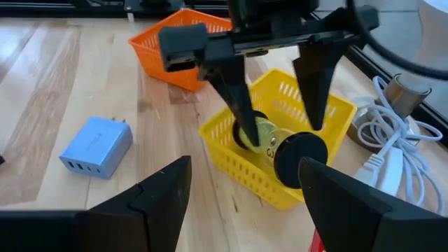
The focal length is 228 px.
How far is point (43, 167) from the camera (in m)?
0.230
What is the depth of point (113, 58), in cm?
37.5
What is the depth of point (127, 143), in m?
0.251
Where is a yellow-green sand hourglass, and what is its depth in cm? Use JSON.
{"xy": [281, 148], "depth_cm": 17.3}
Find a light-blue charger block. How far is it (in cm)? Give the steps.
Position in the image: (97, 146)
Opposite edges: (80, 173), (114, 120)
Apparent size = √((114 − 80)² + (173 − 120)²) = 63 px
True size ≈ 6.2 cm
Distance = focal length × true size / apparent size = 228 × 6.2 / 63 = 22.4 cm
